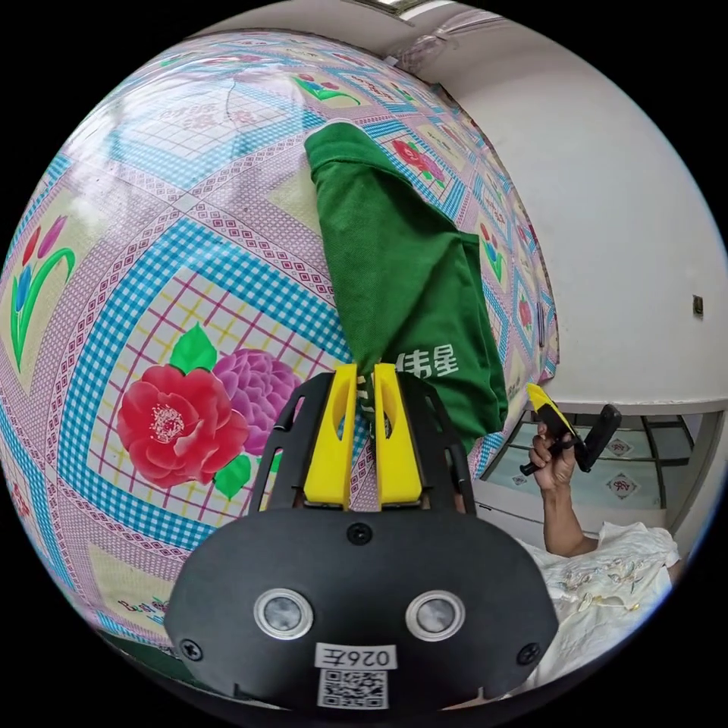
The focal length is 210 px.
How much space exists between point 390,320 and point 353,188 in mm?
129

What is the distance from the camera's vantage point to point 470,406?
0.948 feet

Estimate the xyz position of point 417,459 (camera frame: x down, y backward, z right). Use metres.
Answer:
(0.033, -0.073, 0.019)

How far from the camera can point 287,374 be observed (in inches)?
6.45

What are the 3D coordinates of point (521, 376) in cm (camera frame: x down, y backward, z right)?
(1.6, -53.7, 45.9)

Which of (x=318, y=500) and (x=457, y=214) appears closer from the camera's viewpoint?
(x=318, y=500)

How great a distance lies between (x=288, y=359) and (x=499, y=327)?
1.471 feet

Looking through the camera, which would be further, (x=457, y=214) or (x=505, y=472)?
(x=505, y=472)

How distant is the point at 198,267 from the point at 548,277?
4.613 feet

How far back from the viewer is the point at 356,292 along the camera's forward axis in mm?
169

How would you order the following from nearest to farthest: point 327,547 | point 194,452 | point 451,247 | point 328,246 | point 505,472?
point 327,547, point 194,452, point 328,246, point 451,247, point 505,472

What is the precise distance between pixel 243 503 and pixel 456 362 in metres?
0.277

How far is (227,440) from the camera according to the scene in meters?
0.135

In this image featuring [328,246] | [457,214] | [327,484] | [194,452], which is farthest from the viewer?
[457,214]

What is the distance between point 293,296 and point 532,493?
2.450m

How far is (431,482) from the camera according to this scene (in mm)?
65

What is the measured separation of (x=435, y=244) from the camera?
0.239 meters

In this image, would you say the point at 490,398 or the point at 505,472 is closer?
the point at 490,398

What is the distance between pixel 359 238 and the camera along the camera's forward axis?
0.162 m

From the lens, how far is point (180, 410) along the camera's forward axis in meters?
0.114

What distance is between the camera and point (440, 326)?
25.2cm

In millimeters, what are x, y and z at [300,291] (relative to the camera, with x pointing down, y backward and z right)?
(-67, -169, -56)

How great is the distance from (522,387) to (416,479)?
2.188ft
